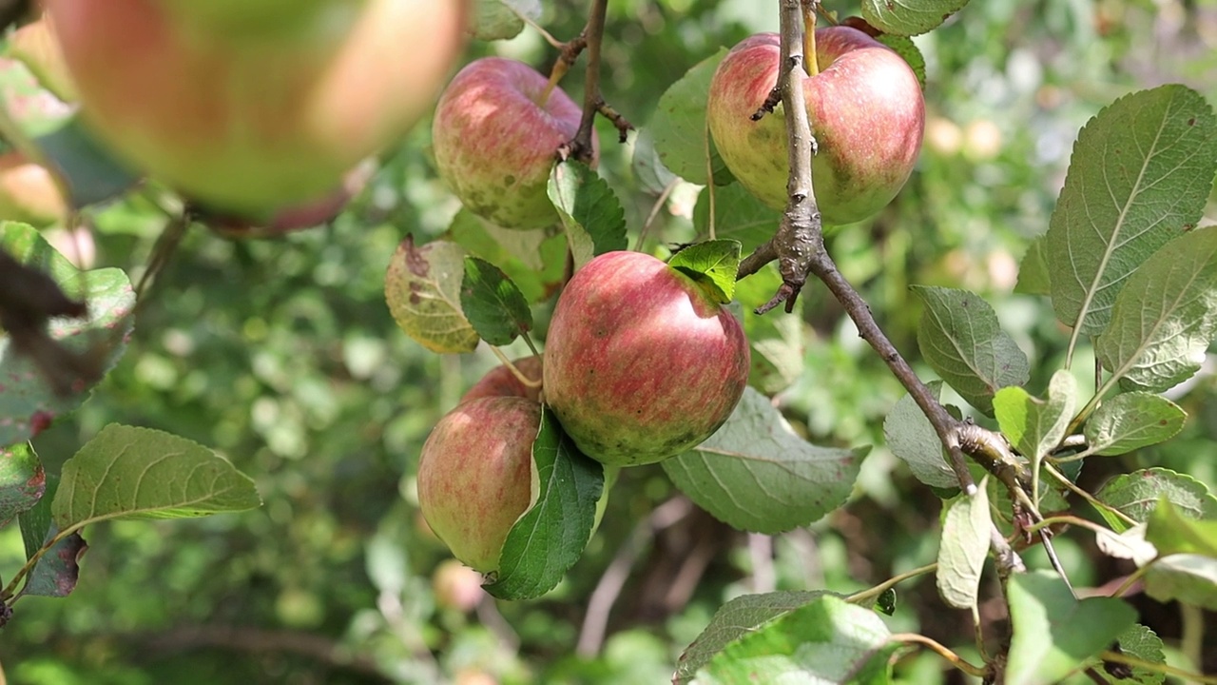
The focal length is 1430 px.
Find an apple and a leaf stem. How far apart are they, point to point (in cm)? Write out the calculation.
Apple: at (642, 360), depth ≈ 43.5 cm
Leaf stem: at (942, 653), depth ≈ 41.5 cm
Gap in the image plane ≈ 12.2 cm
Depth gap = 43.5 - 41.5 = 2.0 cm
Distance = √(gap in the image plane² + depth gap²) = √(12.2² + 2.0²) = 12.4 cm
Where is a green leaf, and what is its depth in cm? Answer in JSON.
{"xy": [146, 480], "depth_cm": 47.5}
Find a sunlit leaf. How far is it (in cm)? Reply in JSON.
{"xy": [763, 471], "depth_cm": 52.0}
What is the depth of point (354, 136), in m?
0.304
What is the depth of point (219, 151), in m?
0.301
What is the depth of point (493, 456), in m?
0.458
